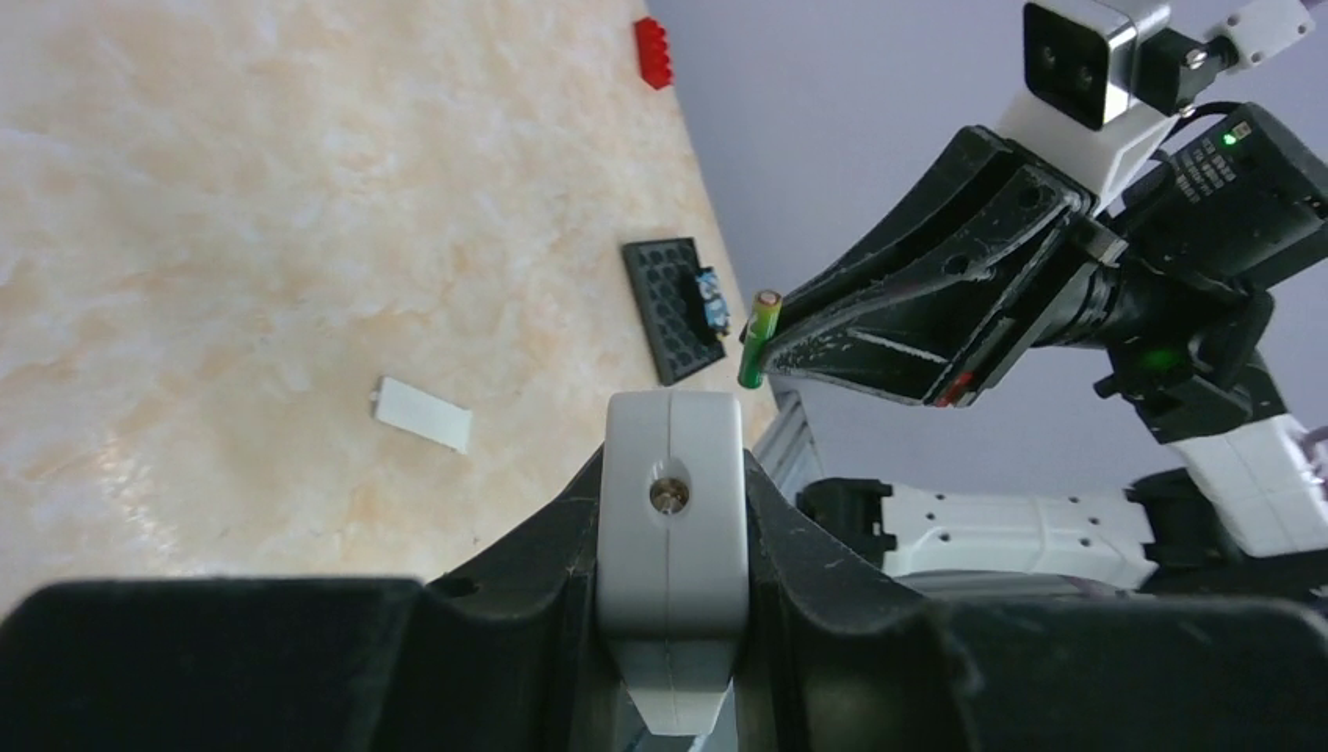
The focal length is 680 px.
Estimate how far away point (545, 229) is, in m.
0.497
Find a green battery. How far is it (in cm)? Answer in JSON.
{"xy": [768, 301], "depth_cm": 24.7}
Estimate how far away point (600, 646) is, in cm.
9.3
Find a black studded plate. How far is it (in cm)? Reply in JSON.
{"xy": [661, 262], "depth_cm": 62.2}
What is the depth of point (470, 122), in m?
0.448
